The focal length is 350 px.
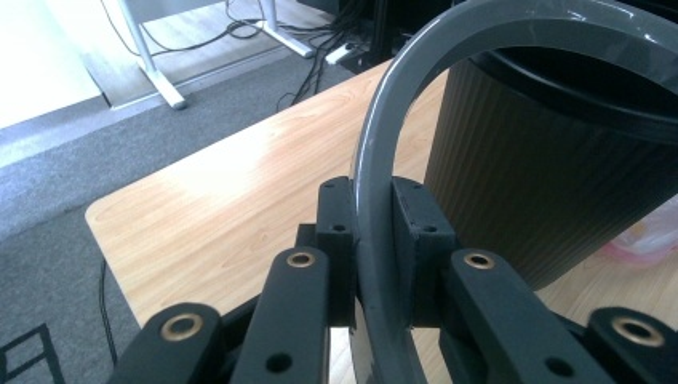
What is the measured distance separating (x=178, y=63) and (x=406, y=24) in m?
1.269

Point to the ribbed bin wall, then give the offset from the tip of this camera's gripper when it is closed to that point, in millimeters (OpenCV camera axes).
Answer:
[546, 178], offset (142, -17, 139)

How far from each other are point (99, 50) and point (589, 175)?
2415mm

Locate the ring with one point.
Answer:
[384, 160]

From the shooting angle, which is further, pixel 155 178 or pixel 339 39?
pixel 339 39

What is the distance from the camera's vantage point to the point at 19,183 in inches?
51.53

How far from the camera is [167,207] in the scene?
1.566ft

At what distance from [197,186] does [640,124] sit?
487 millimetres

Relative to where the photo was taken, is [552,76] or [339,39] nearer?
[552,76]

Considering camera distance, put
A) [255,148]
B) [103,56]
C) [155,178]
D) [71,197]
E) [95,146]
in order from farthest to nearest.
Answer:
[103,56] → [95,146] → [71,197] → [255,148] → [155,178]

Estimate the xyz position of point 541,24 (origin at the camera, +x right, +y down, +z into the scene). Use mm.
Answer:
(85, -70, 144)

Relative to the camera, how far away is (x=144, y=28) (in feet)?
6.535

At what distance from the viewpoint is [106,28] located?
2039 mm

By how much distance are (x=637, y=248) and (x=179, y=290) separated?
0.542m

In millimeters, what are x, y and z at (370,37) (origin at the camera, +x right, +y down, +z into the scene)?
(186, -913, 2049)

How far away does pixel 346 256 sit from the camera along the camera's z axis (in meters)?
0.079

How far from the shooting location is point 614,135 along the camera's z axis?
20.3 centimetres

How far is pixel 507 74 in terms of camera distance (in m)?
0.224

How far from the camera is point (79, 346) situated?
0.946 meters
